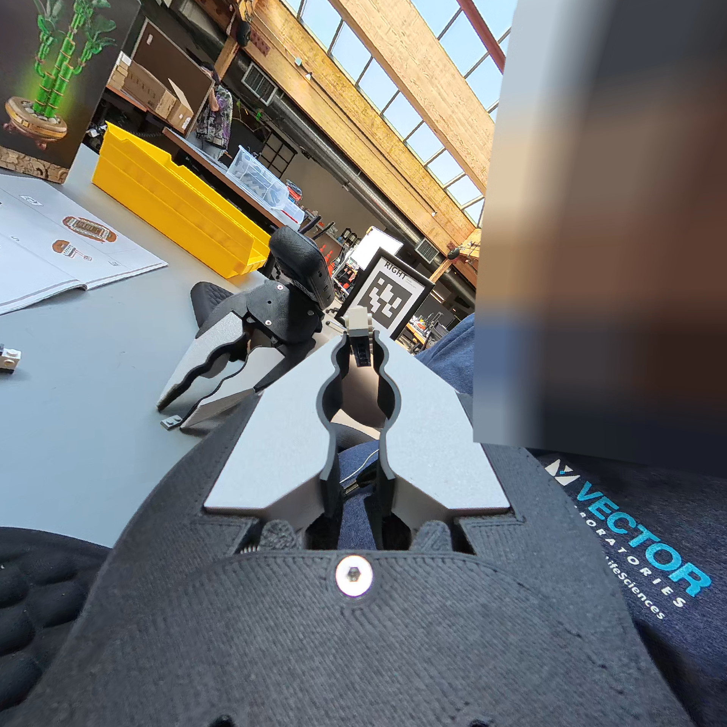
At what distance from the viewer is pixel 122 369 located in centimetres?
26.2

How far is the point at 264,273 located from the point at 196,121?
4028 millimetres

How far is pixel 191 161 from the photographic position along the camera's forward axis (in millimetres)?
1649

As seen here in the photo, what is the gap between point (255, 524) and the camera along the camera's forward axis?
6.2 cm

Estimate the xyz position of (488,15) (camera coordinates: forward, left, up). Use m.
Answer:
(3.902, -1.601, 4.454)

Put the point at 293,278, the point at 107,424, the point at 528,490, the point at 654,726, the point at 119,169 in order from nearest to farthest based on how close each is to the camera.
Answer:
the point at 654,726 < the point at 528,490 < the point at 107,424 < the point at 293,278 < the point at 119,169

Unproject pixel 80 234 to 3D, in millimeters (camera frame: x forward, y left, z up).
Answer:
(380, 353, 161)

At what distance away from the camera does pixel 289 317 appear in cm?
29.7

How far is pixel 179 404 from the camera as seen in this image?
276 mm

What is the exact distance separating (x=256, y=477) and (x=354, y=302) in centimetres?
109.7

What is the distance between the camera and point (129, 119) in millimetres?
3265

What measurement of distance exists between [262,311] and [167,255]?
346 millimetres

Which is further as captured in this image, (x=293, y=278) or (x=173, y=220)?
(x=173, y=220)

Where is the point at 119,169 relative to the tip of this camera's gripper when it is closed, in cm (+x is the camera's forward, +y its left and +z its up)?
(37.4, 42.0, 32.1)

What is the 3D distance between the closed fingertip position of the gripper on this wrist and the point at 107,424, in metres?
0.198

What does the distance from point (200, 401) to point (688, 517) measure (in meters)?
0.326

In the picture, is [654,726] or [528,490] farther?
[528,490]

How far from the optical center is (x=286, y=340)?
0.943 ft

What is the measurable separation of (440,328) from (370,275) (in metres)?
1.910

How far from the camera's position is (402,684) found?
40 millimetres

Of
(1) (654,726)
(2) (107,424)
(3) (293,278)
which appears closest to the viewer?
(1) (654,726)

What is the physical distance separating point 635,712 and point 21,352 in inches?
12.92

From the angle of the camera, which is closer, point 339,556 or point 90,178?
point 339,556

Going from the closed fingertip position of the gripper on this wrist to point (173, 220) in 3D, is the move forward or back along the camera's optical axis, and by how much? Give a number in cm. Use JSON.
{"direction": "forward", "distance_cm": 41.3}

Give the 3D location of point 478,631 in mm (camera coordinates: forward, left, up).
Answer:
(44, -17, -39)

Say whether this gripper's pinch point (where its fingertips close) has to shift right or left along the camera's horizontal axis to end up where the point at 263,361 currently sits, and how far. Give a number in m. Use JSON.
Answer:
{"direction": "left", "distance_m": 0.091}

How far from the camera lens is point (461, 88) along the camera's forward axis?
3.830 m
